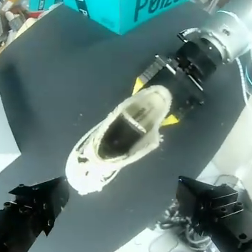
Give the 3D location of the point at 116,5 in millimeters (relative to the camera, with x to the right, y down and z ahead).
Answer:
(-18, -265, 253)

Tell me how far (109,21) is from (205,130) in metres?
0.367

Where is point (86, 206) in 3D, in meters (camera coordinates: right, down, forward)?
(-0.086, 0.178, 0.292)

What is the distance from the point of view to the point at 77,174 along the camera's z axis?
0.251m

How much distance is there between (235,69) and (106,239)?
0.607m

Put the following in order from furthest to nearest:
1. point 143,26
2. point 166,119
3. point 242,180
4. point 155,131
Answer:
point 242,180
point 143,26
point 166,119
point 155,131

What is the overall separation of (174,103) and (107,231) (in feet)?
1.054

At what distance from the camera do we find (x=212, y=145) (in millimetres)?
325

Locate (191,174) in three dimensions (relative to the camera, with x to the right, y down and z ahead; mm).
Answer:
(152, 111, 313)

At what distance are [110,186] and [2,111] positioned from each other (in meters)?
0.339

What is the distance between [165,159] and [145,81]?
169 millimetres

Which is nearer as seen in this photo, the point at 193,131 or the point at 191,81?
the point at 191,81

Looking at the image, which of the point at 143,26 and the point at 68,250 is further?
the point at 143,26

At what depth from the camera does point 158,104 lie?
0.993 feet

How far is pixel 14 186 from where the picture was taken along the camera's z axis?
28.5cm

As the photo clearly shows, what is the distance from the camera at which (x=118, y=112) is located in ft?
0.751

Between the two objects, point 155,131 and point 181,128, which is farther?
point 181,128

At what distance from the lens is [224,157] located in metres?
1.056

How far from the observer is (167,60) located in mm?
275

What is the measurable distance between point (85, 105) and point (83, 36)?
0.204m

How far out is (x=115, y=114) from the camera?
8.95 inches

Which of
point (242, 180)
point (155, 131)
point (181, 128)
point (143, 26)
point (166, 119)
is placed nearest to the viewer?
point (155, 131)

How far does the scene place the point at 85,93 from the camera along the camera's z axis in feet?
1.075
